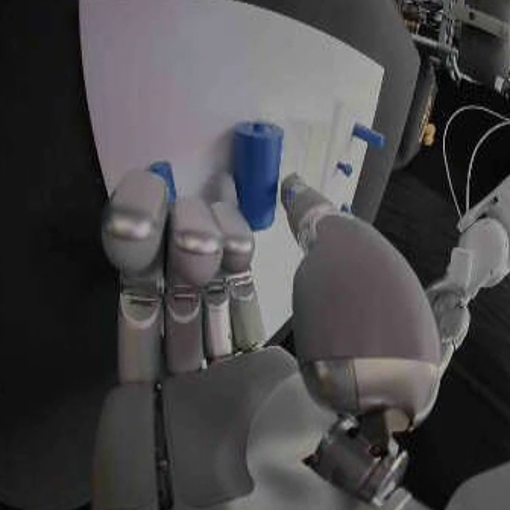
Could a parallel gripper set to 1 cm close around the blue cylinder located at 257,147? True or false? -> False.
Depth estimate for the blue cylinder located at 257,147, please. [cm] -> Around 11.7 cm.
